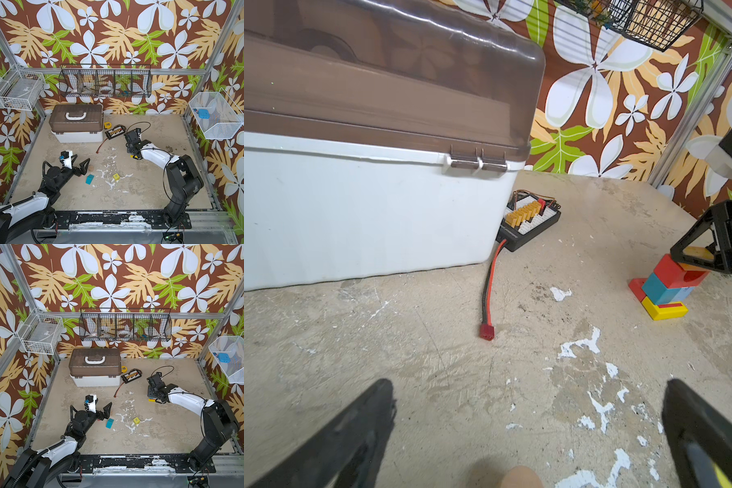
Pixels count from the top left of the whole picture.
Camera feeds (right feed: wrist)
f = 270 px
left or right of the jaws: the blue block seen at [658, 287] Answer: Right
In the direction the gripper is pointing, how far off is the blue block seen at [658, 287] in mm? Answer: 228 mm
